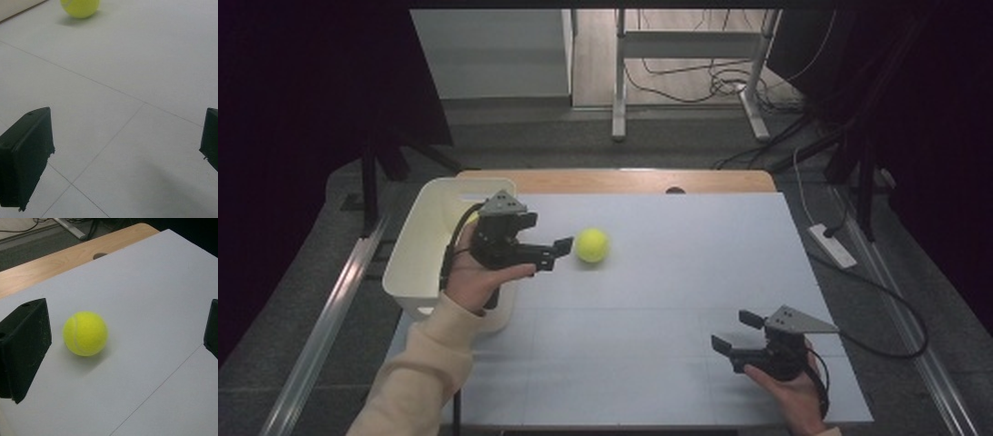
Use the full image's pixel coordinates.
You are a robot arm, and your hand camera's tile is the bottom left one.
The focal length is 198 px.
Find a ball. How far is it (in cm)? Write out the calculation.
Pixel: (84, 332)
Opposite edges: (85, 311), (85, 356)
Span in pixels = 356 - 311 = 45 px
Physical span ≈ 6.5 cm
Distance = focal length * physical span / span in pixels = 198 * 6.5 / 45 = 28.6 cm
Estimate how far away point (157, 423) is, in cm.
26.3
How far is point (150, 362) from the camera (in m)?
0.317
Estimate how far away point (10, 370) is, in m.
0.069
